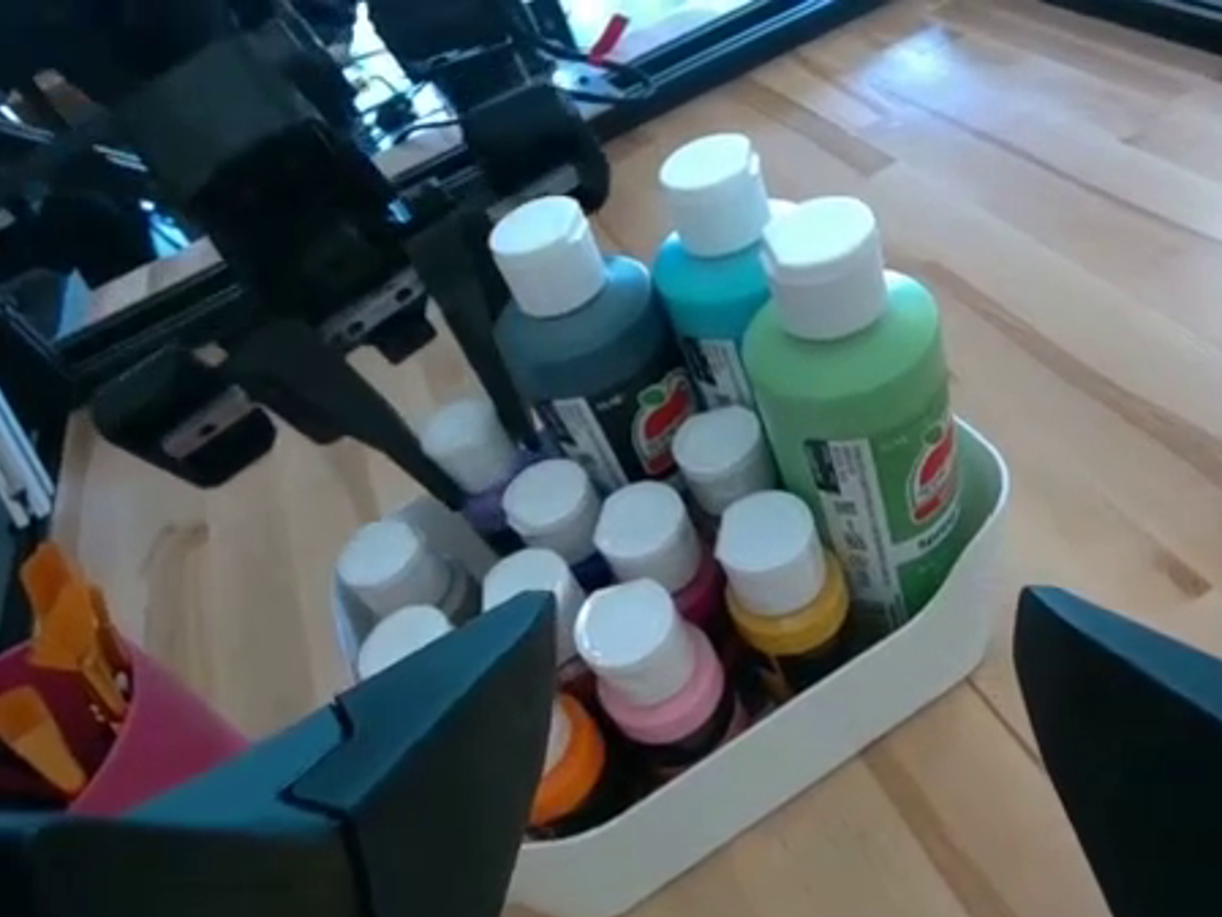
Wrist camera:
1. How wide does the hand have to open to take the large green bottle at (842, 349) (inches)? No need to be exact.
It's about 2 in across.
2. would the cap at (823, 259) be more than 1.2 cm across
yes
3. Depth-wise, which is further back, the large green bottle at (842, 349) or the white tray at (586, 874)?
I'd go with the white tray.
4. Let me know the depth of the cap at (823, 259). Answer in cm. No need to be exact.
Somewhere near 19 cm.
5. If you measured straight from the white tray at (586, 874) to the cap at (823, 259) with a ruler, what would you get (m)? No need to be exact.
Around 0.18 m.
